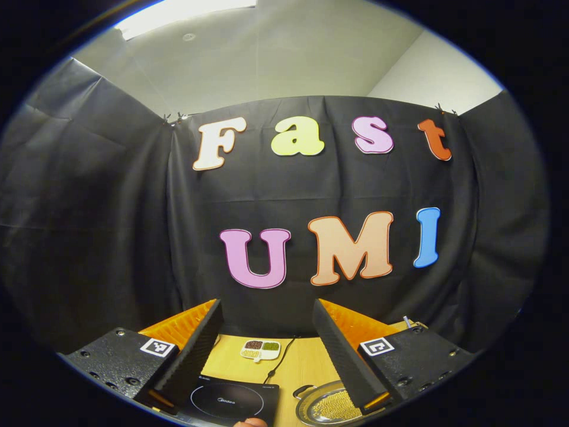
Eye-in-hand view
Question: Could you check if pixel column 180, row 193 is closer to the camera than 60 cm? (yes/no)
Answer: No.

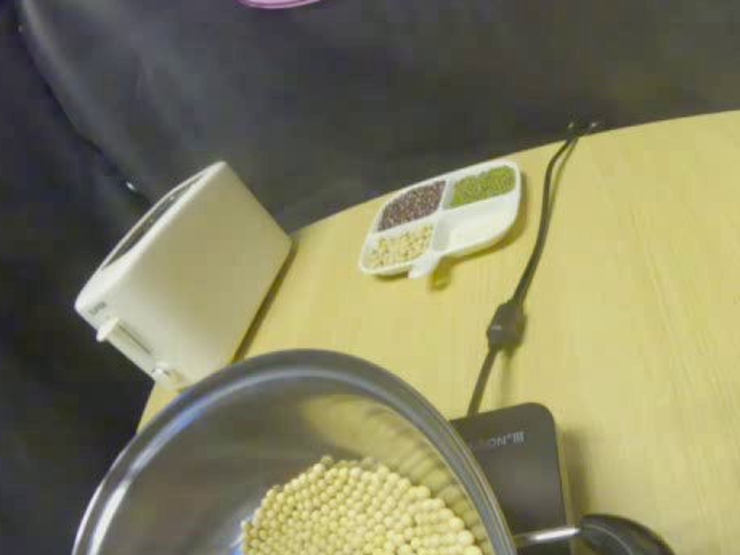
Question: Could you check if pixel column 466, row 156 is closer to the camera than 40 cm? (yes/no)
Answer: No.

